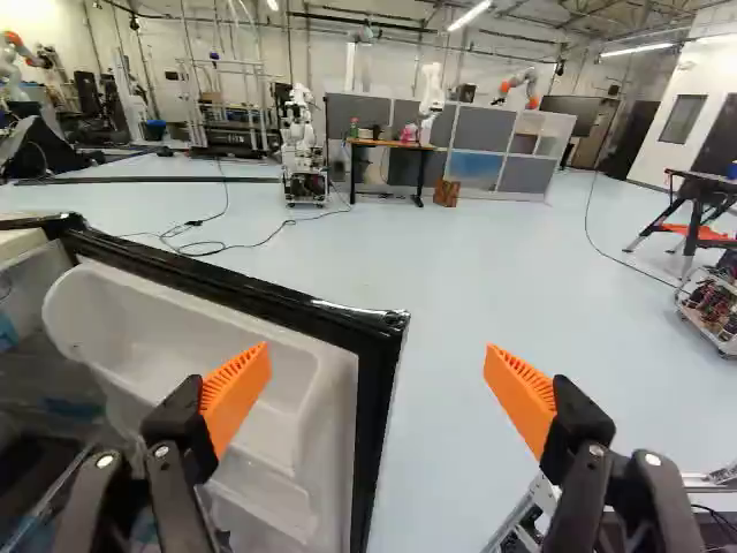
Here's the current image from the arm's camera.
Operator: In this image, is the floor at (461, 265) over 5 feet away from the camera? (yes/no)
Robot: Yes.
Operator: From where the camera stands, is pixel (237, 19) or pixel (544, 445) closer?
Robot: pixel (544, 445)
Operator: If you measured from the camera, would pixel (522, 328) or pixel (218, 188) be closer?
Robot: pixel (522, 328)
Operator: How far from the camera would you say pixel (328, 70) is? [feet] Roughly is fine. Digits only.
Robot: 22
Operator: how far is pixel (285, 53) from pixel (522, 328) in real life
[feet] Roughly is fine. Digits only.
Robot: 27
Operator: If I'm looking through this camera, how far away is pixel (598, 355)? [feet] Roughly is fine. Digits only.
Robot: 5
